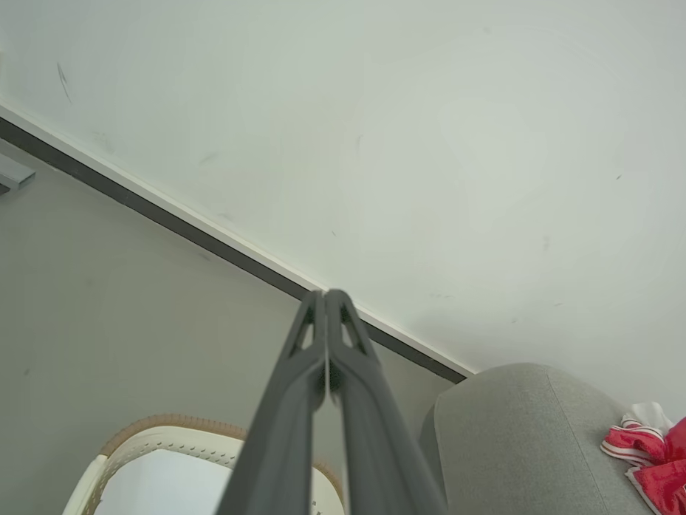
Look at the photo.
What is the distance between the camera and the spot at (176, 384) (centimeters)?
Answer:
51.2 cm
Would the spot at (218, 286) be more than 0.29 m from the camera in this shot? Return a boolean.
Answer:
true
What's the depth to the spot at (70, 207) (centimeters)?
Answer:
57.4 cm
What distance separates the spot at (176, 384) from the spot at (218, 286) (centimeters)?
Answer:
20.9 cm
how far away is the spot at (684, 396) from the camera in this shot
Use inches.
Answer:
41.3 in
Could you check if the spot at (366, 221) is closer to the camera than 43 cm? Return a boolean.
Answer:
false
